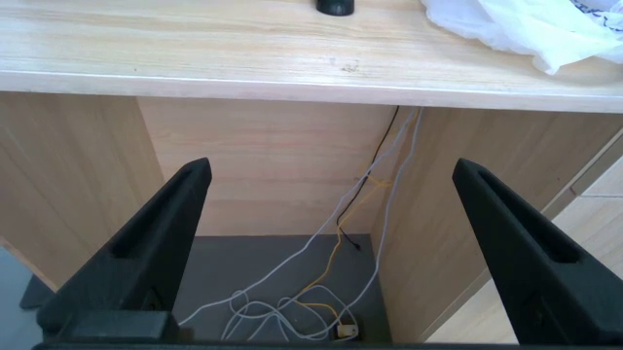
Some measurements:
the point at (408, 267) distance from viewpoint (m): 0.905
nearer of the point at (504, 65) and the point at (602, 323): point at (602, 323)
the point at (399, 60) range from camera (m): 0.339
